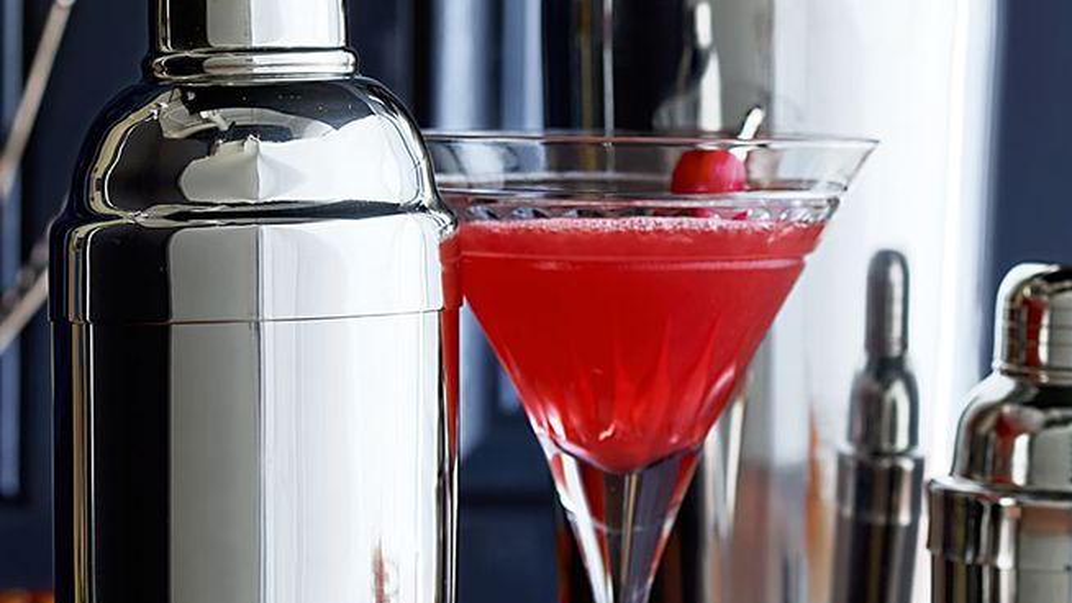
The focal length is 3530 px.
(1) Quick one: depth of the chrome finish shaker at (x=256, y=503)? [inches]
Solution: 29 inches
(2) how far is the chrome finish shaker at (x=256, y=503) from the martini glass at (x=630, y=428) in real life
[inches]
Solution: 4 inches
